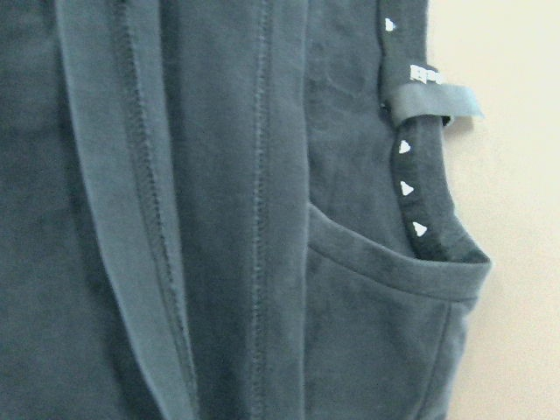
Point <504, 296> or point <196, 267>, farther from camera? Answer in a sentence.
Point <504, 296>, it's more distant.
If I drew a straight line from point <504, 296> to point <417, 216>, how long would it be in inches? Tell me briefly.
Roughly 2.4 inches.
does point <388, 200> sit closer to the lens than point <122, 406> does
No.
